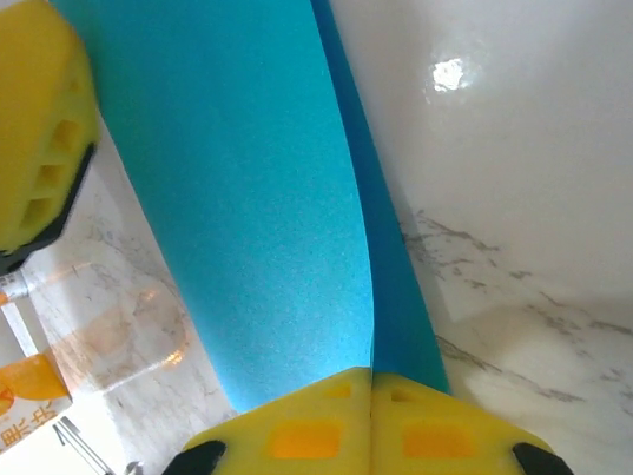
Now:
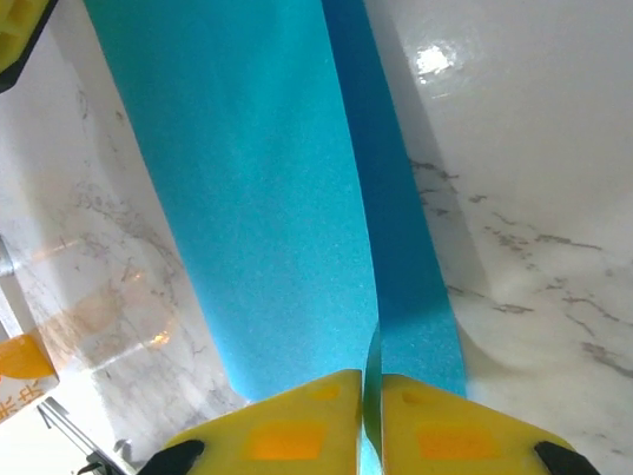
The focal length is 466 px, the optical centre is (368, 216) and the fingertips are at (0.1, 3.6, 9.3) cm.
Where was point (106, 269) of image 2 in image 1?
[117, 301]
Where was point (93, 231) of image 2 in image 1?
[105, 264]
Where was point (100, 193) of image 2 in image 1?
[111, 228]
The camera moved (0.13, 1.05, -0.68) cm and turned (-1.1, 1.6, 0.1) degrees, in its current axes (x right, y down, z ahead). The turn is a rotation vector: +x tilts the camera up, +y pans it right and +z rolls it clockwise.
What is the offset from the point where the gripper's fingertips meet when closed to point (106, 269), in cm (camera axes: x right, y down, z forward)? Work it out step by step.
In image 1: (117, 301)
Lens distortion: small
Corrected for the turn = (117, 301) rotated by (1.1, -1.6, -0.1) degrees = (101, 293)
Disparity in y = 293 - 269 = 24 px
Pixels from centre = 293 - 216 = 77 px
Depth = (focal length * move down - pixels from centre * move ahead) / disparity = (466 * 1.05 - 77 * (-0.68)) / 24 = (489.3 - (-52.36)) / 24 = 541.66 / 24 = 22.6 cm
Right of the camera ~ -12.9 cm
Down from the camera ~ 2.6 cm
From the fingertips = (right, down, depth) - fingertips = (-12.9, 2.6, 22.6) - (0.1, 3.6, 9.3) = (-13.0, -1.0, 13.3) cm
Would closing now pinch that exact spot? no
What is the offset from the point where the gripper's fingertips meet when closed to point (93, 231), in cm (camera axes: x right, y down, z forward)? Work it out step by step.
In image 1: (105, 264)
Lens distortion: small
Corrected for the turn = (105, 264) rotated by (1.1, -1.6, -0.1) degrees = (88, 256)
Disparity in y = 256 - 231 = 25 px
Pixels from centre = 256 - 216 = 40 px
Depth = (focal length * move down - pixels from centre * move ahead) / disparity = (466 * 1.05 - 40 * (-0.68)) / 25 = (489.3 - (-27.2)) / 25 = 516.5 / 25 = 20.7 cm
Right of the camera = (x - centre x) * depth / focal length = (93 - 368) * 20.7 / 466 = -12.2 cm
Down from the camera = (y - centre y) * depth / focal length = (231 - 216) * 20.7 / 466 = 0.7 cm
From the fingertips = (right, down, depth) - fingertips = (-12.2, 0.7, 20.7) - (0.1, 3.6, 9.3) = (-12.3, -2.9, 11.4) cm
Would closing now pinch that exact spot? no
